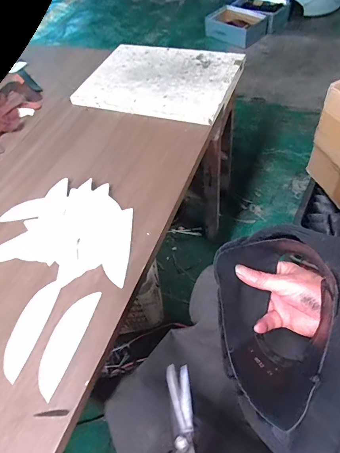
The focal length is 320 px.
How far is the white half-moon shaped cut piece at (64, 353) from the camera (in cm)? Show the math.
Edge pixels: (99, 292), (45, 401)
Physical size: about 18.2 cm
Apparent size = sqrt((99 - 45)^2 + (401 - 292)^2) = 122 px
Distance from the camera = focal length * physical size / apparent size = 320 * 18.2 / 122 = 47.7 cm
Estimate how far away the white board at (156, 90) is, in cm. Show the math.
Edge pixels: (86, 79), (230, 97)
Physical size: about 38.8 cm
Apparent size = sqrt((230 - 86)^2 + (97 - 79)^2) = 145 px
Distance from the camera = focal length * physical size / apparent size = 320 * 38.8 / 145 = 85.6 cm
